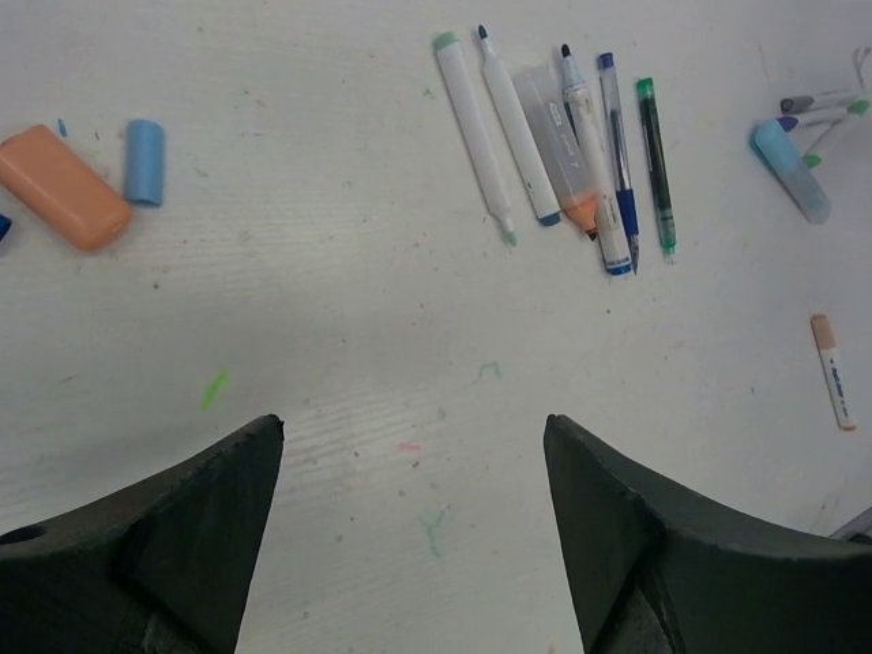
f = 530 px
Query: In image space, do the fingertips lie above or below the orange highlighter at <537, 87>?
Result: below
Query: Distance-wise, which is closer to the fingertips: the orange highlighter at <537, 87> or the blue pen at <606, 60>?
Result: orange highlighter
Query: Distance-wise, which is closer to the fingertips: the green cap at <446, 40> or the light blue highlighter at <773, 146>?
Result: green cap
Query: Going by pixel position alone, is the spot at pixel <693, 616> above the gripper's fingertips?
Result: no
